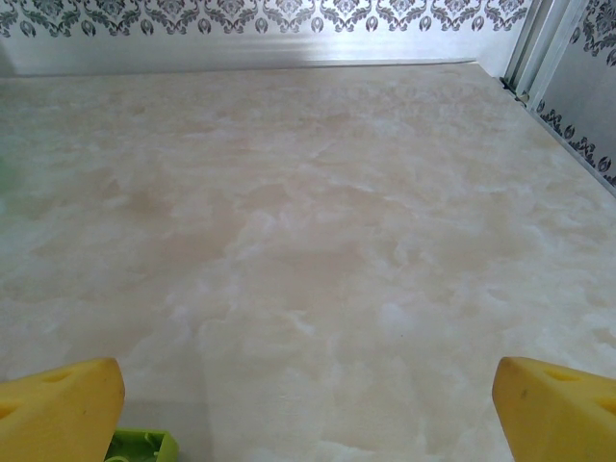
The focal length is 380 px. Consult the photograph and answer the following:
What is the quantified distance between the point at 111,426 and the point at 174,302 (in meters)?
0.122

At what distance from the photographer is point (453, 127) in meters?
0.341

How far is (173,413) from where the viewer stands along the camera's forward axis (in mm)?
166

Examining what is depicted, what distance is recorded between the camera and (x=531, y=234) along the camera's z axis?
24.7cm

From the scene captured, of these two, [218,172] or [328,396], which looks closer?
[328,396]

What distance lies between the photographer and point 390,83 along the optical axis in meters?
0.401

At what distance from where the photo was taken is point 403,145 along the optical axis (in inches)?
12.53

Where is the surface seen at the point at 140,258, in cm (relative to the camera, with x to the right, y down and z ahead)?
(-10.2, 1.4, 22.8)

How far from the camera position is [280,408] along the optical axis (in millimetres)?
169

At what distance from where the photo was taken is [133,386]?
174 millimetres

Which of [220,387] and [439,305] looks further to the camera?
[439,305]

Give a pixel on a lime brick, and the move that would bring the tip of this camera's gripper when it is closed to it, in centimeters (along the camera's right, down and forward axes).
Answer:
(140, 448), offset (-6.4, 4.5, 4.8)

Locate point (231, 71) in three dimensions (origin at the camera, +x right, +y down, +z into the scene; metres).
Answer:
(-0.084, -0.179, 0.413)

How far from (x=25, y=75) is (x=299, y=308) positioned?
426 millimetres

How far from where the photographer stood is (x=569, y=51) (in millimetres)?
397

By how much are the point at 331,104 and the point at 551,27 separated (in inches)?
10.10

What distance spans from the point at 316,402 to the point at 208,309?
7.6 cm

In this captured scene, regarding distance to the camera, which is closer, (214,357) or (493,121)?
(214,357)
